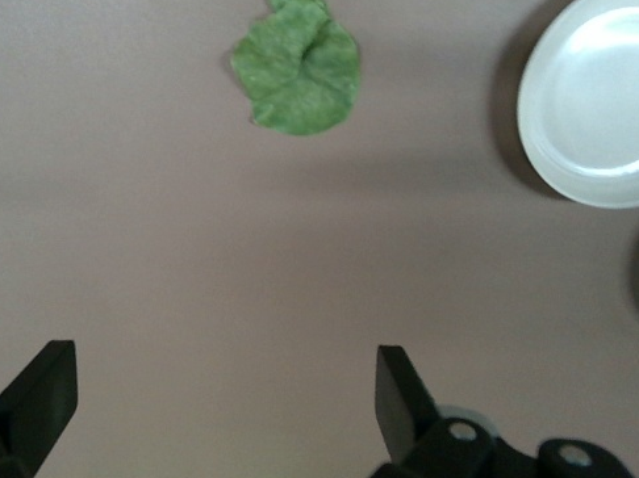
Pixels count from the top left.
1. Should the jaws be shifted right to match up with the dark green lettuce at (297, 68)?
yes
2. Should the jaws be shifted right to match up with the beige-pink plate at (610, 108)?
yes
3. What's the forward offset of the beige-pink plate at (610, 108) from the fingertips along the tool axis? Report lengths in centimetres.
28.0 centimetres
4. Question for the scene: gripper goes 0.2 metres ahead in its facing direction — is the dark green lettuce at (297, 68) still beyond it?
yes
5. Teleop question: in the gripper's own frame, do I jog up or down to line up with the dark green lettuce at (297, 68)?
up
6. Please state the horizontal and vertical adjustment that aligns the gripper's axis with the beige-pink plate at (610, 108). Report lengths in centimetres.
31.2 centimetres right, then 9.8 centimetres up
